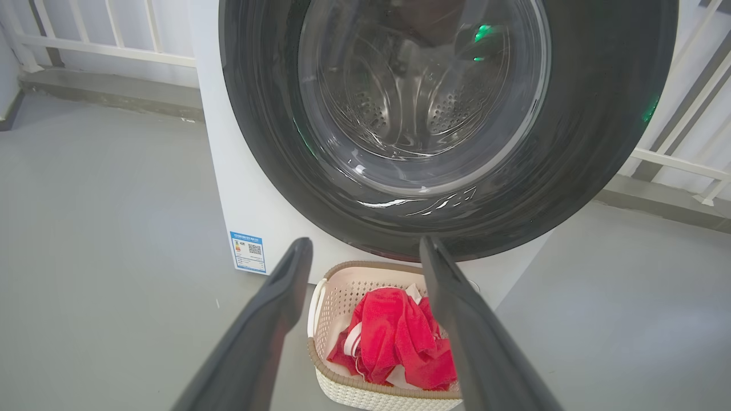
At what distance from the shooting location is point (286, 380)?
516 millimetres

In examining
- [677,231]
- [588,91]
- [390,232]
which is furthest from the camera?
[677,231]

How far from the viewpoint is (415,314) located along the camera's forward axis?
0.445 meters

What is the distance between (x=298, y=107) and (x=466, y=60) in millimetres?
248

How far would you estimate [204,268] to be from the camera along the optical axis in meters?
0.684

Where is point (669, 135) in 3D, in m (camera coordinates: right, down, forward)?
(1.421, -0.405, 1.249)

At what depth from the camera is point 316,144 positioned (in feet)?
1.439

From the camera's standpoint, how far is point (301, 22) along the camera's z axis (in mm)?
350

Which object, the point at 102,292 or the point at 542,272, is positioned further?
the point at 542,272

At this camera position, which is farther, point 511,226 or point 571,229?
point 571,229

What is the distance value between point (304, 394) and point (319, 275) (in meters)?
0.232

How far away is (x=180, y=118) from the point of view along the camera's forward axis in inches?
51.56

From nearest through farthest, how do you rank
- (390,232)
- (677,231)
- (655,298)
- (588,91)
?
1. (588,91)
2. (390,232)
3. (655,298)
4. (677,231)

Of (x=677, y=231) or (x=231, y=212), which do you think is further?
(x=677, y=231)

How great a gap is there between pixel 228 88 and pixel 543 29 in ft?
1.342

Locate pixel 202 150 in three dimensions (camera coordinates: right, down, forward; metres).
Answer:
(-0.688, -0.291, 1.133)

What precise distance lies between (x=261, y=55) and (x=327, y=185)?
20.3cm

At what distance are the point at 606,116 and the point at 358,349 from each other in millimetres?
481

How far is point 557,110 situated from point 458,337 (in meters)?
0.383

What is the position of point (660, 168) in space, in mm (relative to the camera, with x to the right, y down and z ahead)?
(1526, -273, 1393)

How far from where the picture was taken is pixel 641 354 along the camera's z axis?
0.672 m

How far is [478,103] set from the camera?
40.7cm

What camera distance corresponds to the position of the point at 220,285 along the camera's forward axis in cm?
65.4
